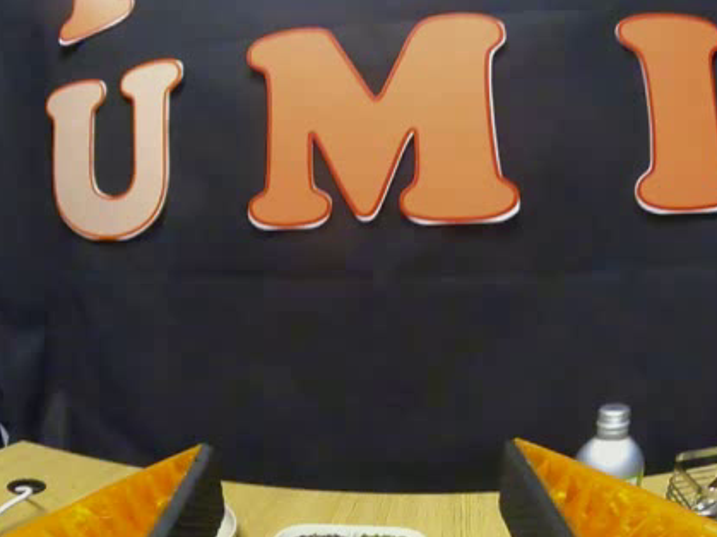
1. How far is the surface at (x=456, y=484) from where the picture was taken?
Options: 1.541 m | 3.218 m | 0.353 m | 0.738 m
0.738 m
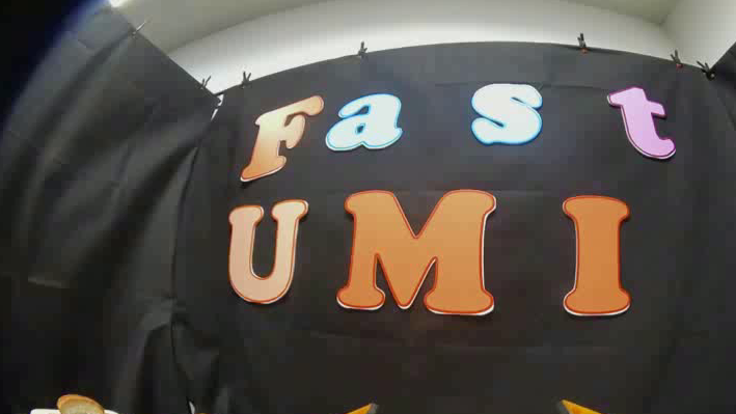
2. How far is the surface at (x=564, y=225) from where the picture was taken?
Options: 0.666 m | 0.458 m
0.666 m
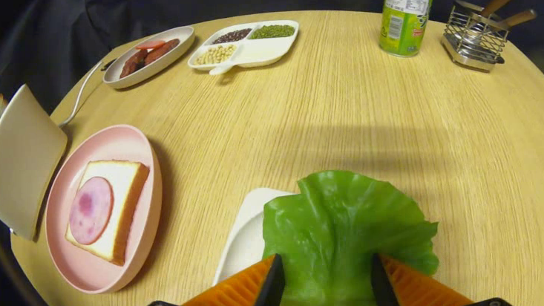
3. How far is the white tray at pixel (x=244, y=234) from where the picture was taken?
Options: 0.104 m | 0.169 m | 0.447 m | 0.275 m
0.169 m
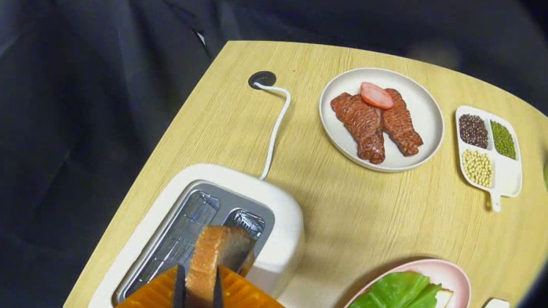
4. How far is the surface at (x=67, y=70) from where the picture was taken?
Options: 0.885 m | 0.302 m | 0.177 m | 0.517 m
0.517 m
